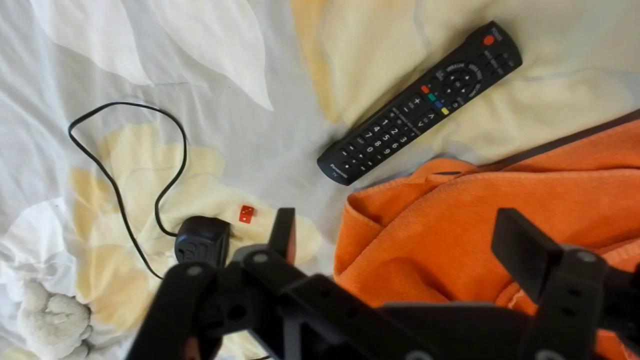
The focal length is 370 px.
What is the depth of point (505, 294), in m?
0.388
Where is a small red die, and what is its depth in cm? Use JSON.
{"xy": [246, 214], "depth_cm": 46.0}
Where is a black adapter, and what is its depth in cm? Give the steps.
Location: (202, 240)
Edge pixels: (175, 237), (229, 244)
Apparent size = √((229 - 175)² + (244 - 237)²) = 54 px
True size ≈ 6.8 cm
Distance from the camera = focal length × true size / apparent size = 370 × 6.8 / 54 = 46.6 cm
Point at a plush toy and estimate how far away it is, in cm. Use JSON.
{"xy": [53, 320], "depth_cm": 62.6}
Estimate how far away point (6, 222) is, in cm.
57.1
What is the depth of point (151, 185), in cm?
47.5
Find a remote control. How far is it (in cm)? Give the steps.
Location: (420, 102)
Edge pixels: (323, 173), (511, 38)
Apparent size = √((511 - 323)² + (173 - 38)²) = 231 px
True size ≈ 21.2 cm
Distance from the camera = focal length × true size / apparent size = 370 × 21.2 / 231 = 34.0 cm
